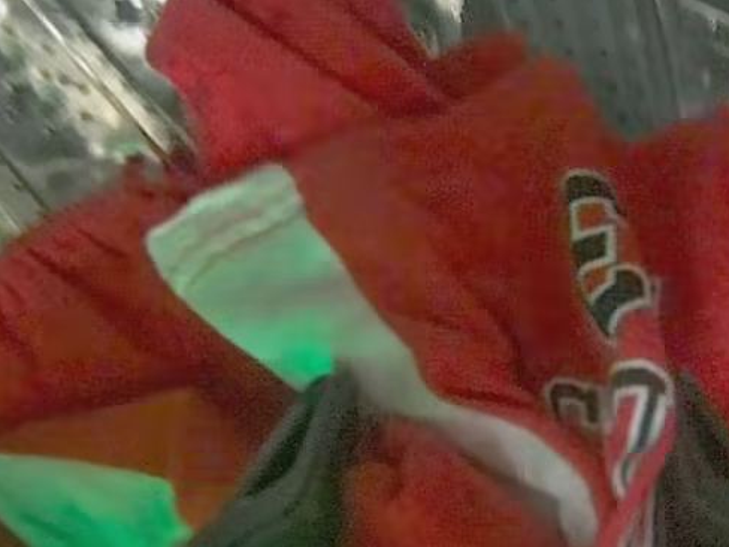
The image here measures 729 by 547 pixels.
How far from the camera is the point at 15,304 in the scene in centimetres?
15.0

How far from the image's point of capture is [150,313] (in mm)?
140

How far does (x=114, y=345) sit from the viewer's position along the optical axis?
139 mm

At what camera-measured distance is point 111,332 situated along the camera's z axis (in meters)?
0.140

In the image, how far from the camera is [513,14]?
0.923 ft
